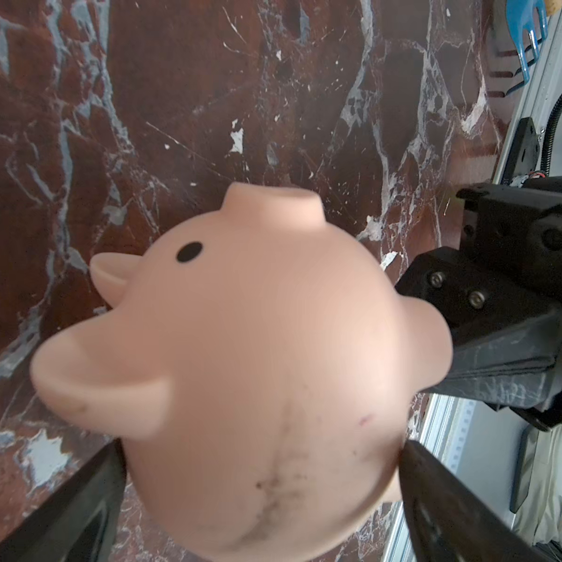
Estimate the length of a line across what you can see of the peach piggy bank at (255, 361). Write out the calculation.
Real span ~ 8.6 cm
Opposite edges: (135, 486), (364, 248)
Span in pixels = sqrt((364 - 135)**2 + (486 - 248)**2) = 330 px
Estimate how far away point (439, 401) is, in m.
0.351
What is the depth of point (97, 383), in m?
0.069
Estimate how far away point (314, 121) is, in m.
0.191
